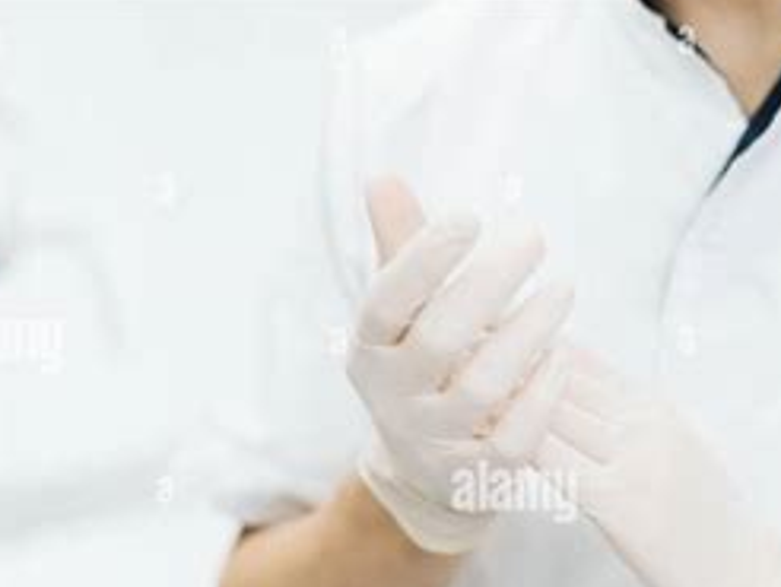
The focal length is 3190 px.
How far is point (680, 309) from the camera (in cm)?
185.0
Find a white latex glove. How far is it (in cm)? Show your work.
Position in the image: (452, 363)
Edge pixels: (446, 550), (455, 217)
Size in the image = √((455 - 446)² + (550 - 217)²) = 333 px
True size ≈ 18.0 cm
Depth = focal length · true size / size in the image = 3190 · 18.0 / 333 = 172.4 cm
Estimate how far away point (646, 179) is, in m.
1.888
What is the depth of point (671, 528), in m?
1.771
